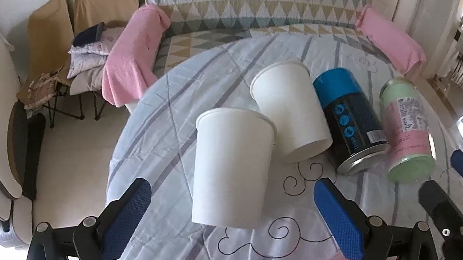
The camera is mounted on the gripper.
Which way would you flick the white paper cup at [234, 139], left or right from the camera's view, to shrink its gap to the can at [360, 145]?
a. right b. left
a
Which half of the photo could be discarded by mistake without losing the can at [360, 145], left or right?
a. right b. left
b
